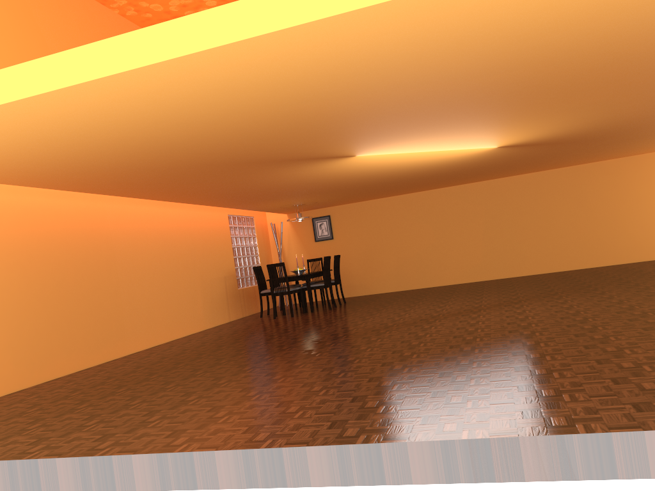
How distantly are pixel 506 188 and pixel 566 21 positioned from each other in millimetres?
7262

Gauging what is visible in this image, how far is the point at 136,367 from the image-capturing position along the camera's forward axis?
5329 mm

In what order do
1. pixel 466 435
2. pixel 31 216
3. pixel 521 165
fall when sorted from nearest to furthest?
1. pixel 466 435
2. pixel 31 216
3. pixel 521 165

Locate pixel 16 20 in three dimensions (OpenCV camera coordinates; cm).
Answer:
(-302, -218, 551)

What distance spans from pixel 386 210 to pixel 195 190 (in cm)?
475

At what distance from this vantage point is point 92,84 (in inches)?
104

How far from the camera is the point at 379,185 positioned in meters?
8.32

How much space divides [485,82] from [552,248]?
6648 millimetres

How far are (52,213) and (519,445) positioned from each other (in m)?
5.00

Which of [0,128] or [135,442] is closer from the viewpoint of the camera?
[135,442]

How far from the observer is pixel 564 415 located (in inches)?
89.0

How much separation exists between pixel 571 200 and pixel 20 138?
8446 millimetres

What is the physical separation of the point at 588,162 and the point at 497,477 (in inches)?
322

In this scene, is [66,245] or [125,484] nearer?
[125,484]

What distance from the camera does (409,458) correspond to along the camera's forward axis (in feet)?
7.27

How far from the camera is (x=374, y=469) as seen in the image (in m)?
2.26

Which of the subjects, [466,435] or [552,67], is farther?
[552,67]

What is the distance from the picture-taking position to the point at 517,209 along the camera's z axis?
31.7 ft

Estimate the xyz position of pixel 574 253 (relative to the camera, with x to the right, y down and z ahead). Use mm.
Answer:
(4107, 133, 9424)

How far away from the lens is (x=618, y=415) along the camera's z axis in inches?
85.5

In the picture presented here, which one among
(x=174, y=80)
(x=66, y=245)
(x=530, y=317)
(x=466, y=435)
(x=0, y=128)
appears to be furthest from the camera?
(x=66, y=245)

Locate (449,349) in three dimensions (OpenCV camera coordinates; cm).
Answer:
(86, 73, 401)

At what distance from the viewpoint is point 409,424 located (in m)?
2.43
